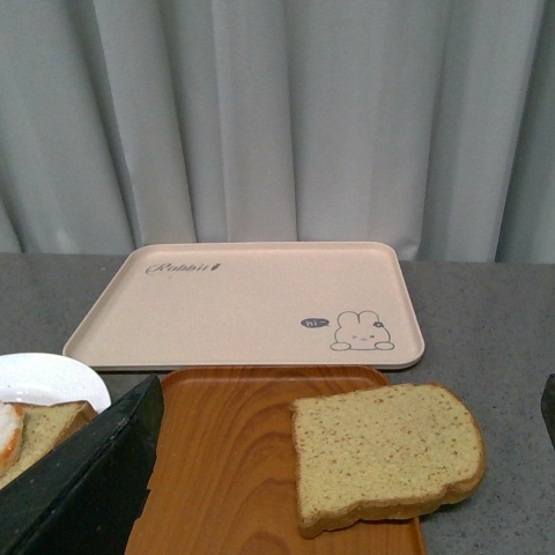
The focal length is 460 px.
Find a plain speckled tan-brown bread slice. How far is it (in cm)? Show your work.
Location: (391, 451)
Edges: (298, 469), (482, 442)
Apparent size = sqrt((482 - 298)^2 + (469 - 442)^2) = 186 px
Real size: about 13.9 cm
Distance = focal length * real size / apparent size = 460 * 13.9 / 186 = 34.4 cm
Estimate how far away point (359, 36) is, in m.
0.525
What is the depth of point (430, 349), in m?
0.492
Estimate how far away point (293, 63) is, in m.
0.547
